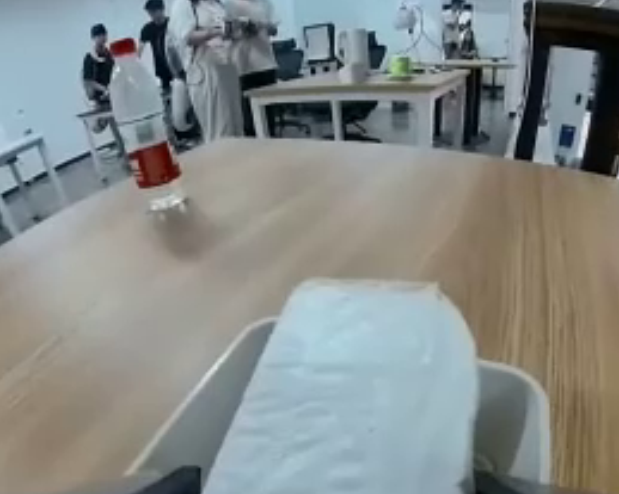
The camera's distance to the tissue pack @ [342, 447] comes out to 2.5 inches.
The direct distance between the bottle @ [149, 130] and the spot at [103, 292] works out to 8.7 inches.
Comparing the bottle @ [149, 130] and the spot at [340, 175], the more distant object is the spot at [340, 175].
Along the camera's viewing axis, the holder @ [526, 397] is 4.5 inches out.
Measured from the camera, the spot at [87, 299] is 12.2 inches away.
